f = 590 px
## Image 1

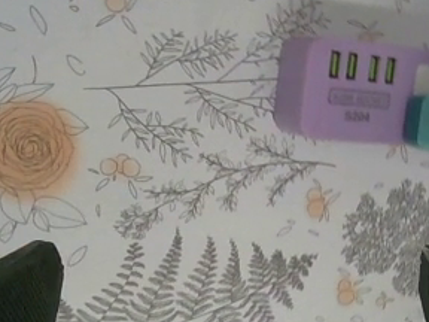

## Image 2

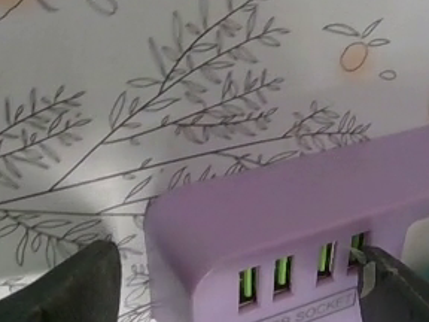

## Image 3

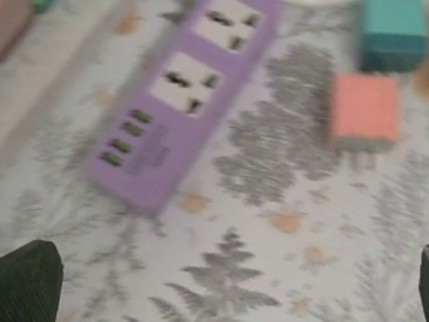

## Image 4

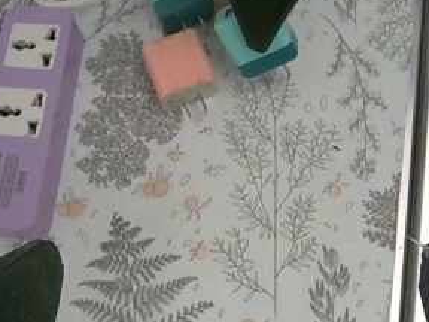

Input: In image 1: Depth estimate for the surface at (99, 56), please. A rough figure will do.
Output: The surface at (99, 56) is at a depth of 27 cm.
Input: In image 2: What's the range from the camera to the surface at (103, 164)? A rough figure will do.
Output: Relative to the camera, the surface at (103, 164) sits at a depth of 14 cm.
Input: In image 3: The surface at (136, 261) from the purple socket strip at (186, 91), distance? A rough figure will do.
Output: A straight line from the surface at (136, 261) to the purple socket strip at (186, 91) would be 11 cm long.
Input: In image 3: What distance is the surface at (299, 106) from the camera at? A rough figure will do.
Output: The surface at (299, 106) has a depth from the camera of 39 cm.
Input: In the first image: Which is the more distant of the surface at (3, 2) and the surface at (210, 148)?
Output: Of the pair the surface at (3, 2) and the surface at (210, 148), the one farther out is the surface at (210, 148).
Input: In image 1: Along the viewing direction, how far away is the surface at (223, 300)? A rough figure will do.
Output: From where the picture was taken, the surface at (223, 300) is about 31 cm away.
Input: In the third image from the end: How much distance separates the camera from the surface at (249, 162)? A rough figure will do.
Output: The surface at (249, 162) is at a depth of 16 cm.
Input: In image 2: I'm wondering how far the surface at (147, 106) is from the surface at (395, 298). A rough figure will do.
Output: Between the surface at (395, 298) and the surface at (147, 106), the distance is 7 cm.
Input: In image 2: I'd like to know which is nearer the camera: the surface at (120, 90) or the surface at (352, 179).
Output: Of the two, the surface at (120, 90) and the surface at (352, 179), the one nearest the camera is the surface at (120, 90).
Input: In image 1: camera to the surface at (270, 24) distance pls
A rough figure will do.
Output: From where the picture was taken, the surface at (270, 24) is about 29 cm away.
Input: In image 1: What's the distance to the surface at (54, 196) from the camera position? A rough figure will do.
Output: The camera is separated from the surface at (54, 196) by 28 cm.
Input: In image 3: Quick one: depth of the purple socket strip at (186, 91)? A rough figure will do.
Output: The purple socket strip at (186, 91) sits 36 cm from the camera.
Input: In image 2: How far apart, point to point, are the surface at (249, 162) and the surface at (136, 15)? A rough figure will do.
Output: Taking depth into account, the surface at (249, 162) and the surface at (136, 15) are 5 cm apart.
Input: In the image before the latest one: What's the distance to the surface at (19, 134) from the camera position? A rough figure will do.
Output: The camera's distance to the surface at (19, 134) comes out to 36 cm.
